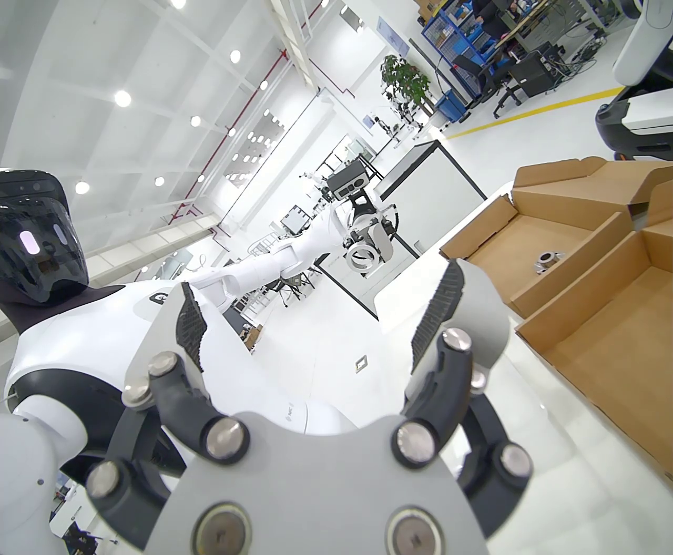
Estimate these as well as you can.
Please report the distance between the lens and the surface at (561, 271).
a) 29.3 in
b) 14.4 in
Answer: b)
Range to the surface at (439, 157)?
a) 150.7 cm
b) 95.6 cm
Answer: b)
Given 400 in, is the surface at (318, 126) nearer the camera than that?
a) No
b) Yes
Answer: b)
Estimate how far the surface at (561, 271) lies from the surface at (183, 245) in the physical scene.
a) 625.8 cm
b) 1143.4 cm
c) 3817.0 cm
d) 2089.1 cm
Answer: a)
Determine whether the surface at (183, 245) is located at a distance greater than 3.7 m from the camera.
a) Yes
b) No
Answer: a)
